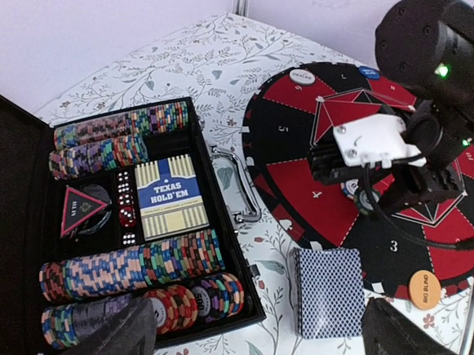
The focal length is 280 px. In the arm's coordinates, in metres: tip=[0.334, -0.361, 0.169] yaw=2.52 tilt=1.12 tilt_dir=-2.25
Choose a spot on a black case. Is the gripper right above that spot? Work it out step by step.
Black case: pixel (31, 195)
Going straight down, the gripper lands at: (236, 343)
Gap right in the picture ≈ -0.239 m
Gap up in the picture ≈ 0.112 m
Picture right, in the arm's axes = (cos(yaw), sin(yaw)) = (cos(2.52), sin(2.52)) = (-0.813, 0.582)
Picture up, in the arm's axes = (-sin(yaw), cos(yaw)) = (-0.582, -0.813)
Move = gap right * picture right + gap up * picture up = -0.239 * (-0.813, 0.582) + 0.112 * (-0.582, -0.813) = (0.129, -0.230) m
Target = tip + move = (0.334, -0.361) + (0.129, -0.230) = (0.463, -0.591) m
Distance to move = sqrt(0.129^2 + (-0.230)^2) = 0.264 m
Lined up (within 0.02 m)? 0.264 >= 0.02, so no
